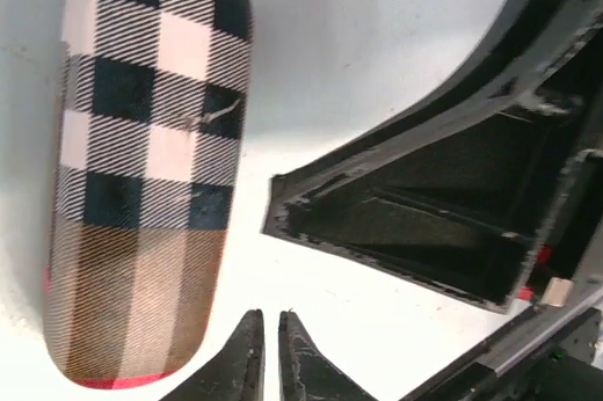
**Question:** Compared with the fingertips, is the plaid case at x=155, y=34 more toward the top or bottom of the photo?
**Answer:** top

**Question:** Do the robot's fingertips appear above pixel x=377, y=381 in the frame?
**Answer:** yes

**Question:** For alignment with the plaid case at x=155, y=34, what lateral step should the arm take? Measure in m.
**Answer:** left 0.034 metres

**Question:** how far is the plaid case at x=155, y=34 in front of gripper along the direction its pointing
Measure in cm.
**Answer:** 6.6 centimetres

